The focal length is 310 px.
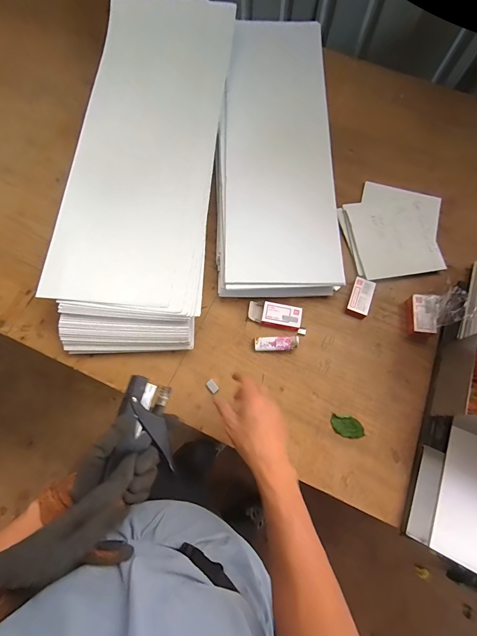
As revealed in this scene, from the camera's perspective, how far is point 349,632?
0.927ft

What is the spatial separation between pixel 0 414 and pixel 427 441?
1.765 m

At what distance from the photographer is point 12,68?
1.143m

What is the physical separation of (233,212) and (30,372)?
1418 mm

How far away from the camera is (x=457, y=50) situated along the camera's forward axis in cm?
79.8

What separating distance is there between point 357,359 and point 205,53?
0.688 m

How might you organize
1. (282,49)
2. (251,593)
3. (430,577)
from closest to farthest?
1. (251,593)
2. (282,49)
3. (430,577)

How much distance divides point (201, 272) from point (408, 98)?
2.147 feet

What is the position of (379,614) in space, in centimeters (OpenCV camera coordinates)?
(53.8, 113.3, 115.3)

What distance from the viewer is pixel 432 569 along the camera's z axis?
3.787 feet

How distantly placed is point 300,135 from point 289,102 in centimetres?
8.5

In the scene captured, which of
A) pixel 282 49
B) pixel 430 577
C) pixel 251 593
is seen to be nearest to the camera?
pixel 251 593

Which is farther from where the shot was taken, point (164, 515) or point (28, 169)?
point (28, 169)

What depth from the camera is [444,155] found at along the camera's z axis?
2.133 ft

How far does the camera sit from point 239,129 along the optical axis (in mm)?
615

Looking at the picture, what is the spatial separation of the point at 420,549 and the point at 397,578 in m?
0.144

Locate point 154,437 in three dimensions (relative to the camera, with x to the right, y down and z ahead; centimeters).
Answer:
(-10.8, 15.4, 39.2)

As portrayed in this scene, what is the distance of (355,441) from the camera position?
19.28 inches

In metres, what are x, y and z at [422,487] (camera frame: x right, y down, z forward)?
(0.272, 0.252, 0.449)

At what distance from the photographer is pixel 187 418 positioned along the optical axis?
501 mm

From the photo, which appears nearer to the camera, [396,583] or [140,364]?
[140,364]

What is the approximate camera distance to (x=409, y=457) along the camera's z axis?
0.479m

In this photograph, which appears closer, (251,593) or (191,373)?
(251,593)
